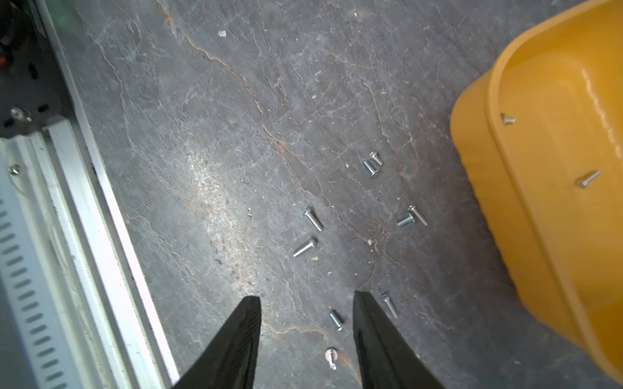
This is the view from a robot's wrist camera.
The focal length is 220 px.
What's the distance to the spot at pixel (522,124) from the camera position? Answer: 209 mm, roughly.
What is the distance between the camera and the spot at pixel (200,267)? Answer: Looks like 209 mm.
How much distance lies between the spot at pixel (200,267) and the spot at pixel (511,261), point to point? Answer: About 283 mm, straight-line.
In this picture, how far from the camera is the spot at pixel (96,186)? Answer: 213 mm or so.
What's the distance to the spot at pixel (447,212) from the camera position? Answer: That's 211 mm.
